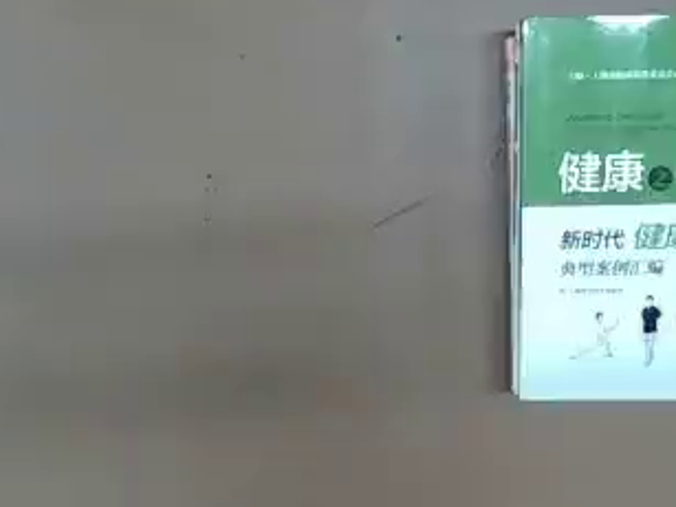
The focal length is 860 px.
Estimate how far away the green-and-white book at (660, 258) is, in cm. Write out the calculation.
Physical span ≈ 23.9 cm
Edge pixels: (660, 14), (660, 400)
Span in the image = 400 − 14 = 386 px
Distance = focal length × physical span / span in the image = 860 × 23.9 / 386 = 53.2 cm
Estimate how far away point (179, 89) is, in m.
0.564
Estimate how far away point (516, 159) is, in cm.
53.4
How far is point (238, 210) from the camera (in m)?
0.579
